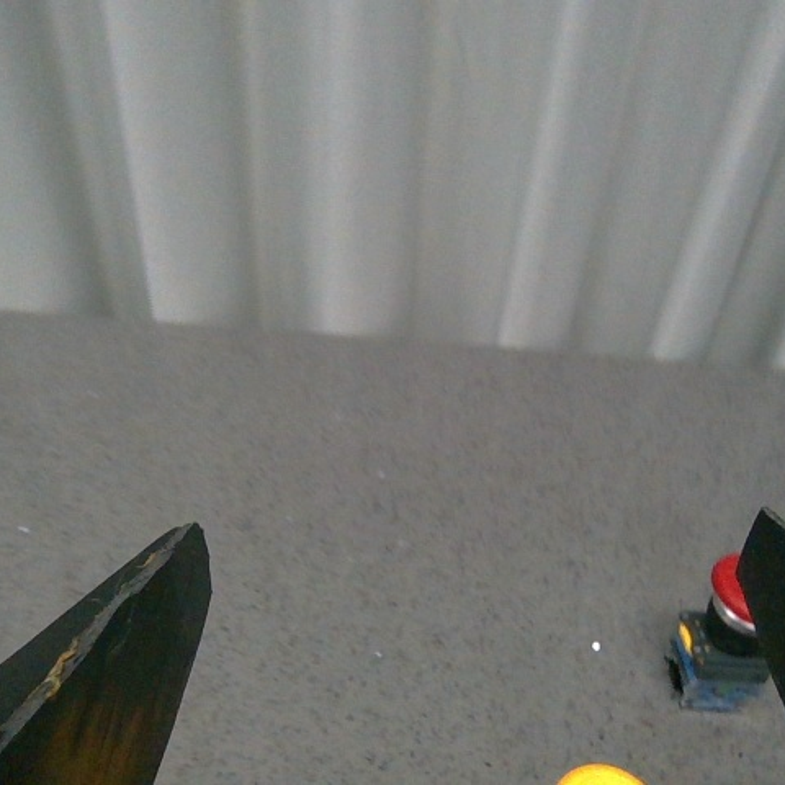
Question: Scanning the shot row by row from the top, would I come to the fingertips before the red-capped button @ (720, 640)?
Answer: Yes.

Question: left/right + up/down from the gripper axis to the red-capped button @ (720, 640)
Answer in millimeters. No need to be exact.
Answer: It's 135 mm to the right and 171 mm down in the gripper's frame.

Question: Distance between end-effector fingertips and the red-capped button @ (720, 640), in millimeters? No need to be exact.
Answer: Looks like 250 mm.

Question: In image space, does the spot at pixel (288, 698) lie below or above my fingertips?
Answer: In the photo, the spot at pixel (288, 698) is below the fingertips.

